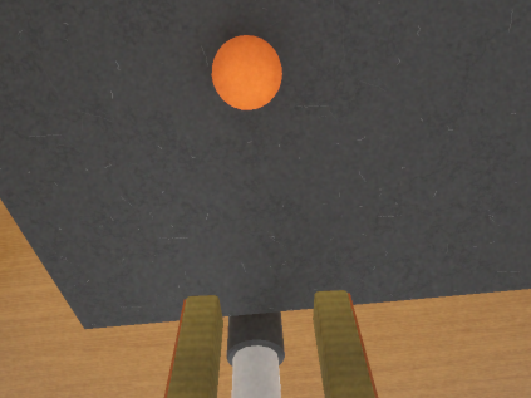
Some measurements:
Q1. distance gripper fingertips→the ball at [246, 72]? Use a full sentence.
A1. The separation between the fingertips and the ball at [246, 72] measures 189mm.

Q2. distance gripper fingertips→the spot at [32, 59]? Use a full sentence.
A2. The separation between the fingertips and the spot at [32, 59] measures 310mm.

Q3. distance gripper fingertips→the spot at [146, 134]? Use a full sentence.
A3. The separation between the fingertips and the spot at [146, 134] measures 269mm.

